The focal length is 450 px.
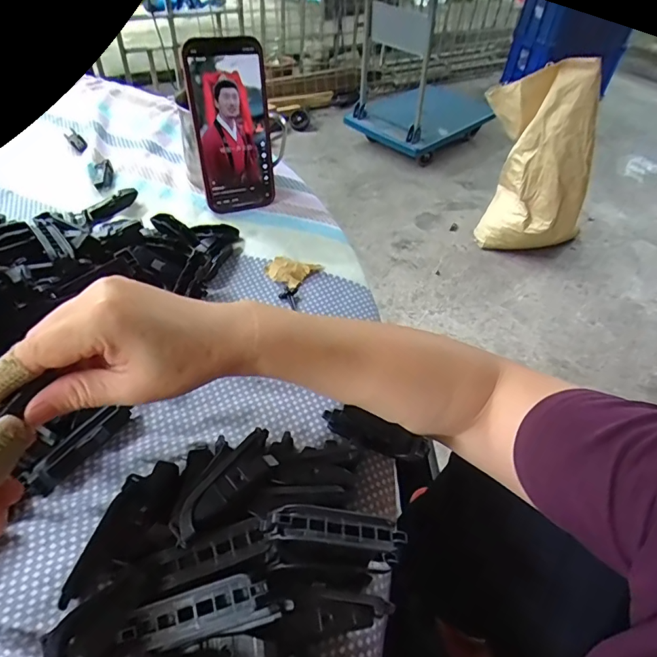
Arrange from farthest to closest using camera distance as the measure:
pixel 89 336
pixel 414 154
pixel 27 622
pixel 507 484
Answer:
pixel 414 154
pixel 507 484
pixel 27 622
pixel 89 336

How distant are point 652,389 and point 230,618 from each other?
5.260 ft

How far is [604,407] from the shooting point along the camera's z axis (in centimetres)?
27.3

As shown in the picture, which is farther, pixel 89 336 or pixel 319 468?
pixel 319 468

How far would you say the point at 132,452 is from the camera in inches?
11.93

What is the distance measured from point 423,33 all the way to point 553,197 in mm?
1182

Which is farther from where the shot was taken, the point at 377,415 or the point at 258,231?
the point at 258,231

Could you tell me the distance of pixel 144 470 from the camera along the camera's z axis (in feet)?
0.97

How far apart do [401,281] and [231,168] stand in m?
1.25

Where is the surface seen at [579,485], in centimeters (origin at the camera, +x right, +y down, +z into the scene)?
(14.3, 8.9, 25.8)

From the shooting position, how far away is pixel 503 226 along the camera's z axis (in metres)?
1.81

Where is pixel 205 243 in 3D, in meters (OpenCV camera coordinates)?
(-0.119, -0.082, 0.436)

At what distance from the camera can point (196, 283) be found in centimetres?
39.4

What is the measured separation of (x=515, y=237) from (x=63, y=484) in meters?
1.84

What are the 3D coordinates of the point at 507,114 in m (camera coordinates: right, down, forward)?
(0.693, -0.830, 1.754)

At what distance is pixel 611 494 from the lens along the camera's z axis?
0.799 ft

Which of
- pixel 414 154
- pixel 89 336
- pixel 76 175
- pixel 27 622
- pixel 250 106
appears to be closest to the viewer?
pixel 89 336

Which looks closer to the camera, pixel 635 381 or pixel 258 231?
pixel 258 231

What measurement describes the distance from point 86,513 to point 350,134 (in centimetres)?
244.9

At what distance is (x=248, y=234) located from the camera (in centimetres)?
46.7

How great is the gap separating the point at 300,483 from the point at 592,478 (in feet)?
0.54

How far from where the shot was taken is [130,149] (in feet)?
1.86

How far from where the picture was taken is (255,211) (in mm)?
505
